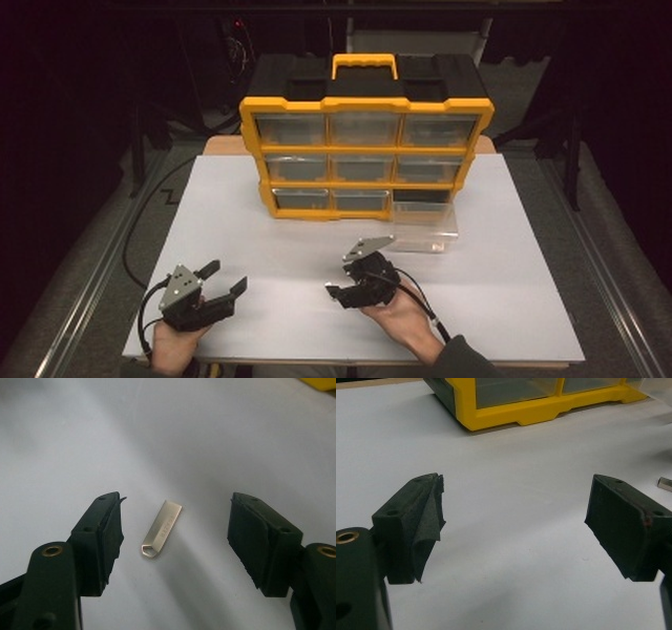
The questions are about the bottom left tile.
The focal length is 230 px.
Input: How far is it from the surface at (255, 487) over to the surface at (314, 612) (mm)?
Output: 101 mm
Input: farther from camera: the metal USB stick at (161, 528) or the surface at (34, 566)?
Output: the metal USB stick at (161, 528)
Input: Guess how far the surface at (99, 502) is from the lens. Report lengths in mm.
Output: 90 mm
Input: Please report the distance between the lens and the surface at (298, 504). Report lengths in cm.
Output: 14.7 cm
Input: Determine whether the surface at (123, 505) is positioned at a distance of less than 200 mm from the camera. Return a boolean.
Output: true
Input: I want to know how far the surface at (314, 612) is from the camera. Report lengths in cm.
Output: 6.4 cm
